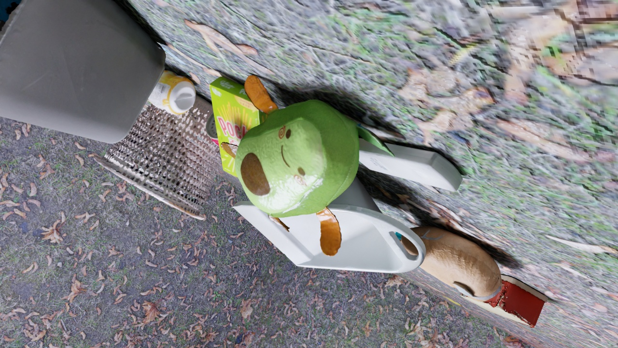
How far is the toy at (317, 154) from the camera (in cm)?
51.3
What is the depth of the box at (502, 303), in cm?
87.6
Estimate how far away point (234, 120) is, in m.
0.606
